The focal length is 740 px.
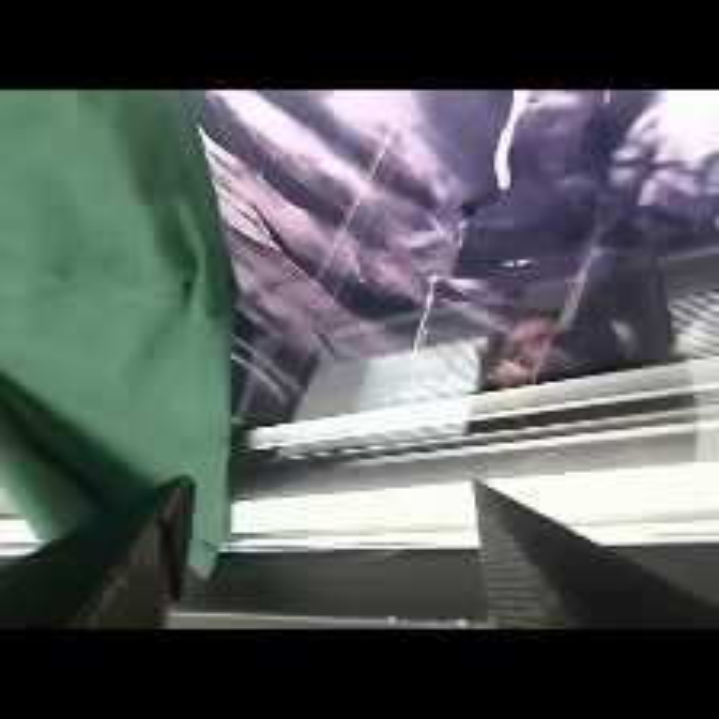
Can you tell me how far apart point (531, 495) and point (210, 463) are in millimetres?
147

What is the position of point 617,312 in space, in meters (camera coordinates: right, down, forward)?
(0.095, -0.027, 0.229)

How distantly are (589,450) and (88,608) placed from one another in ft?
0.694

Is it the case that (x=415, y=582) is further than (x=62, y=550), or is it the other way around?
(x=415, y=582)

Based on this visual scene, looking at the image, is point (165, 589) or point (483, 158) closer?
point (165, 589)

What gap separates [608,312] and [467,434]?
0.259ft

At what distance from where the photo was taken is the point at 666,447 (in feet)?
0.855

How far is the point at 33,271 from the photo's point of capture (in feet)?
0.972

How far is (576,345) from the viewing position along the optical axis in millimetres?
243

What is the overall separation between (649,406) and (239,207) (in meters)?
0.154

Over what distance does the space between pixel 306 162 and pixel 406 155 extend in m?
0.031

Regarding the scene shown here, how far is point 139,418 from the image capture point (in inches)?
13.37

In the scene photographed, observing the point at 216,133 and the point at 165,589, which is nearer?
the point at 165,589

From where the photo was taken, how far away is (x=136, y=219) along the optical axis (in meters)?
0.260

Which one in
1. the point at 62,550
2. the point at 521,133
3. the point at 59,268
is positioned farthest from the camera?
the point at 59,268

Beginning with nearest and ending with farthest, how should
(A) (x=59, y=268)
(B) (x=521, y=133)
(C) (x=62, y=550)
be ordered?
(C) (x=62, y=550) → (B) (x=521, y=133) → (A) (x=59, y=268)

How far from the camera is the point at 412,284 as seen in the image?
0.806 feet

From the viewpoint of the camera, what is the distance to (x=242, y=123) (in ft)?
0.728

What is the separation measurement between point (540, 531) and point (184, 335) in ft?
0.627

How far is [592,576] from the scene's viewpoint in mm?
117

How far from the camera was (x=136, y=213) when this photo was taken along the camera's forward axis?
0.258 m

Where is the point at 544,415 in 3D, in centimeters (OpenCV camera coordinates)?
(8.5, 0.6, 27.0)

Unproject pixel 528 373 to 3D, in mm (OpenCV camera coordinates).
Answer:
(76, -9, 258)
